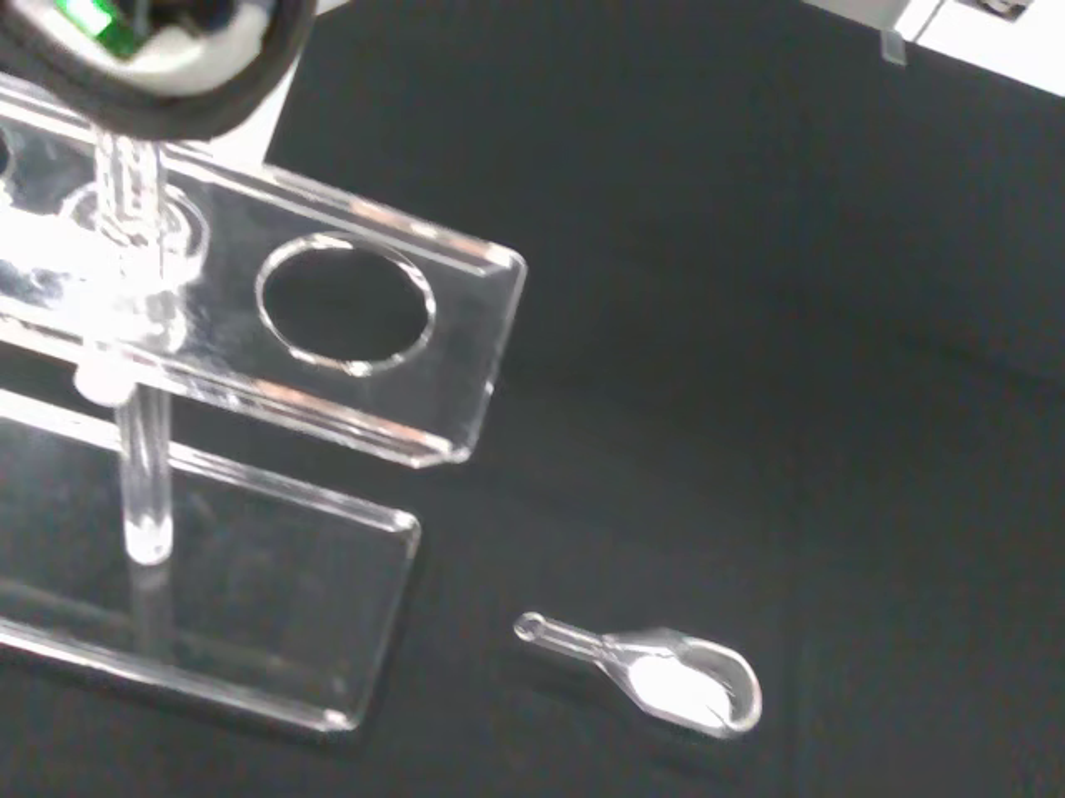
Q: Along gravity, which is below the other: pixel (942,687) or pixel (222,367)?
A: pixel (942,687)
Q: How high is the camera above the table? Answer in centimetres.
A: 39.2cm
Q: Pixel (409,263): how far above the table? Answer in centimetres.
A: 18.6cm
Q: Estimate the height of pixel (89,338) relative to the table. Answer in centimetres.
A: 18.0cm
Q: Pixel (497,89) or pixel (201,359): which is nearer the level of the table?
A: pixel (497,89)
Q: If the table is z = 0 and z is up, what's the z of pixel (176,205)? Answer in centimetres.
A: 18.6cm
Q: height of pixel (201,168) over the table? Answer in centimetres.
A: 18.7cm
